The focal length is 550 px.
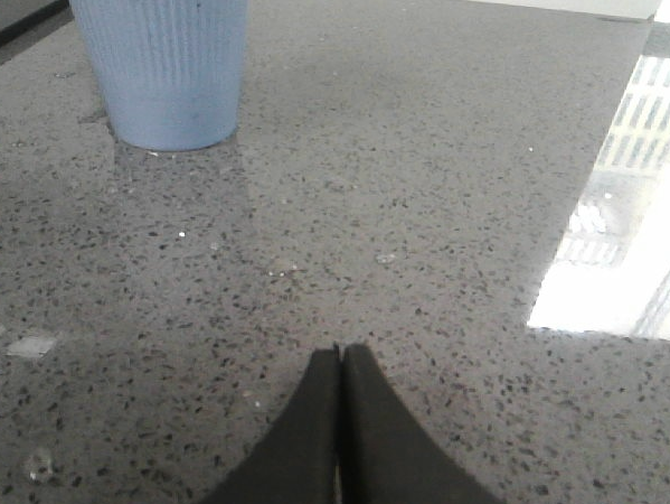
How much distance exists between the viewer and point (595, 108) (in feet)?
1.126

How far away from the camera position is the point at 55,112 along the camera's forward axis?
10.19 inches

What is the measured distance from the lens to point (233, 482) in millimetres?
69

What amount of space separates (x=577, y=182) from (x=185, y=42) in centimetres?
19.3

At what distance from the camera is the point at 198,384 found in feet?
0.521

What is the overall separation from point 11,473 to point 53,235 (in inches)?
3.45

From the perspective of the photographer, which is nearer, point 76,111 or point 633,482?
point 633,482

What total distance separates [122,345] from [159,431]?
3.2 cm

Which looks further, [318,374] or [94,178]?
[94,178]

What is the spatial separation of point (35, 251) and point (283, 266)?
84 mm

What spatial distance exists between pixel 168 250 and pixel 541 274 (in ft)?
0.464

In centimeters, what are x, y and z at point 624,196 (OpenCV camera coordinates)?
(14.0, -2.7, 26.7)

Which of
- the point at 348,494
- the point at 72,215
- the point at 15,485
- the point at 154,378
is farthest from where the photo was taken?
the point at 72,215

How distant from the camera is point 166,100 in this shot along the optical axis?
23.3 cm

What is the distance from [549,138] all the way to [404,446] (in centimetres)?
26.6

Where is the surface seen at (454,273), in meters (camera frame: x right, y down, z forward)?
(0.045, 0.008, 0.208)

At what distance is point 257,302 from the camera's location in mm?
185

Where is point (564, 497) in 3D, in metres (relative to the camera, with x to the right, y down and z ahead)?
(0.060, 0.064, 0.146)

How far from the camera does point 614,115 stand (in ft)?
1.107

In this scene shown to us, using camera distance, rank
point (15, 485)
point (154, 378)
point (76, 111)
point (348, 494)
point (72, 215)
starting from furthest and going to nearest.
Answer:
1. point (76, 111)
2. point (72, 215)
3. point (154, 378)
4. point (15, 485)
5. point (348, 494)

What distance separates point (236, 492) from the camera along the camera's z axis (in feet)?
0.217

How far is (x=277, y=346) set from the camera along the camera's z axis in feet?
0.565

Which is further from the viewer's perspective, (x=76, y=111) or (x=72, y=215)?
(x=76, y=111)
